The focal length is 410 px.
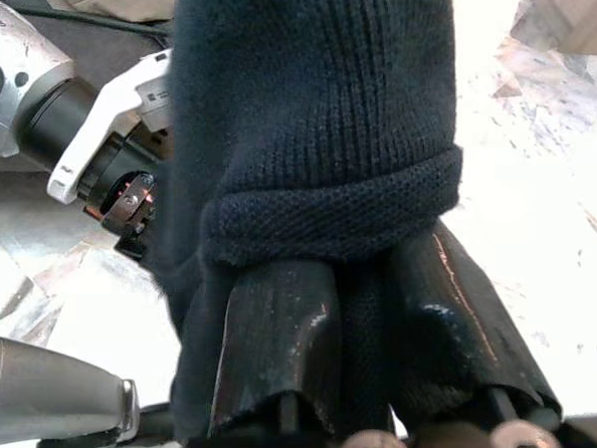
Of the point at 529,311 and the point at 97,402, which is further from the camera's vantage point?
the point at 529,311

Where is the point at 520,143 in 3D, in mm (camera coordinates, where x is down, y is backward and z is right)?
(-248, -1231, 681)

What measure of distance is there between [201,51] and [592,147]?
1.520 m

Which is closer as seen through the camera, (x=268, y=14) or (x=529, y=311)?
(x=268, y=14)

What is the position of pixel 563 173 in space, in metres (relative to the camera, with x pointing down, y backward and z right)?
(-0.150, -1.186, 0.785)

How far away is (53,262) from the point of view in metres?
0.884

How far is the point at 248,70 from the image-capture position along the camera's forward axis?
7.1cm

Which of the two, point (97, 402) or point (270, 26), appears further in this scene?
point (97, 402)

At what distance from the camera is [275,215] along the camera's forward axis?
0.063m

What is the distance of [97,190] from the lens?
223 mm

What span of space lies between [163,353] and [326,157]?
0.859 meters

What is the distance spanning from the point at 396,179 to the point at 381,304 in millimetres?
21

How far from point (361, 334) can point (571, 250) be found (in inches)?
47.80

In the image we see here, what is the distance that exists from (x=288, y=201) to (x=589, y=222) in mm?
1318

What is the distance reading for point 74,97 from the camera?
218 mm

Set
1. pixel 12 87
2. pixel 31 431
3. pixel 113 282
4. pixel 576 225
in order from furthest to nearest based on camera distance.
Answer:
pixel 576 225 > pixel 113 282 > pixel 31 431 > pixel 12 87

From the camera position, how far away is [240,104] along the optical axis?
76mm

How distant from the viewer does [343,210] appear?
0.063 meters

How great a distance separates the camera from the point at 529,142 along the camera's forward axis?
1235mm

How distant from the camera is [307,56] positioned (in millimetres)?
64

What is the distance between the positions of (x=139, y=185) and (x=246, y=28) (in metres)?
0.173

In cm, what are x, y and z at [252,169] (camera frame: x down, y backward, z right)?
(-0.9, -6.8, -0.8)

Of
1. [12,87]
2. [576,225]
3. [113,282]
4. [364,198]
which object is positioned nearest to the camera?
[364,198]
